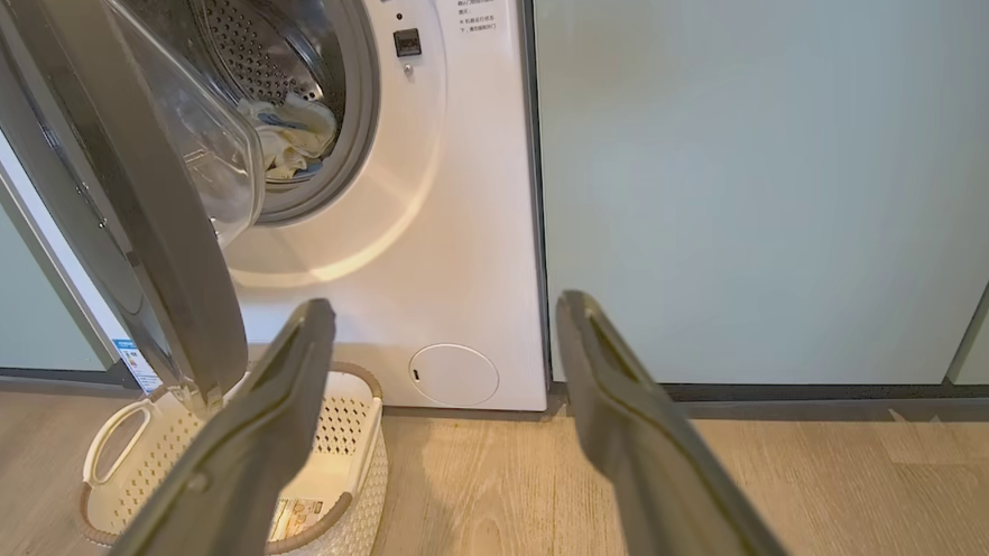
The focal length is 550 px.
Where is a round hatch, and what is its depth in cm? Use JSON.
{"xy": [453, 374], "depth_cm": 69.3}
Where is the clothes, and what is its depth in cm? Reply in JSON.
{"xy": [286, 136], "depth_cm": 58.5}
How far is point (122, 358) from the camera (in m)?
0.783
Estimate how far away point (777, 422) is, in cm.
67.8
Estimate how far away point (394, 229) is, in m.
0.592
